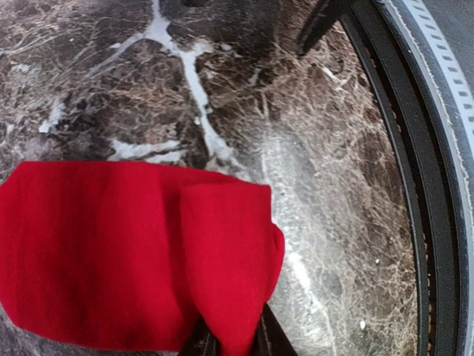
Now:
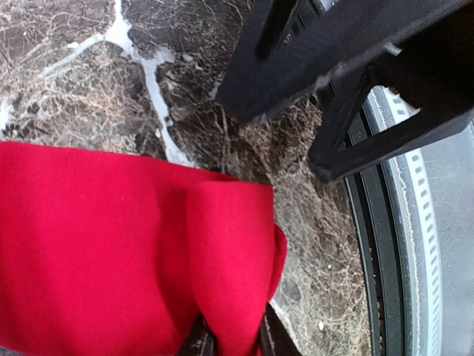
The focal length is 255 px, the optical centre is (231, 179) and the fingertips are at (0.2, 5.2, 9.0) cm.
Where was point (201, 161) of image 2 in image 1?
[240, 146]
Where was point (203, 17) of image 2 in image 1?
[240, 6]
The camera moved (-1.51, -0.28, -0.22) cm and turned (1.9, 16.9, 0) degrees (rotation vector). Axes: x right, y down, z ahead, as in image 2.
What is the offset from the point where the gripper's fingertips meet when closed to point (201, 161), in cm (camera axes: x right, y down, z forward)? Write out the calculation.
Match in image 1: (240, 146)
Lens distortion: small
With the camera's turn undone = (240, 146) rotated by (-1.9, -16.9, 0) degrees = (163, 154)
Shift in x = 163 - 201 = -38 px
Pixels from centre = 163 - 231 = -68 px
Depth = (focal length * move right - pixels from centre * move ahead) / shift = (255 * (-1.51) - (-68) * (-0.22)) / (-38) = (-385.05 - 14.96) / (-38) = -400.01 / (-38) = 10.5 cm
Right of the camera = (x - centre x) * depth / focal length = (201 - 231) * 10.5 / 255 = -1.2 cm
Down from the camera = (y - centre y) * depth / focal length = (161 - 179) * 10.5 / 255 = -0.7 cm
Offset = (right, down, depth) - fingertips = (-1.2, -0.7, 10.5) - (0.2, 5.2, 9.0) = (-1.4, -5.9, 1.5) cm
Between the fingers? no
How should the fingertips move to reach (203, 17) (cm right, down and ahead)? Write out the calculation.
Match in image 1: (240, 6)
Lens distortion: too large to triangulate
Depth: about 12.5 cm
Right of the camera: about -1.6 cm
Down from the camera: about -9.2 cm
Offset = (right, down, depth) - fingertips = (-1.6, -9.2, 12.5) - (0.2, 5.2, 9.0) = (-1.8, -14.4, 3.5) cm
Between the fingers? no
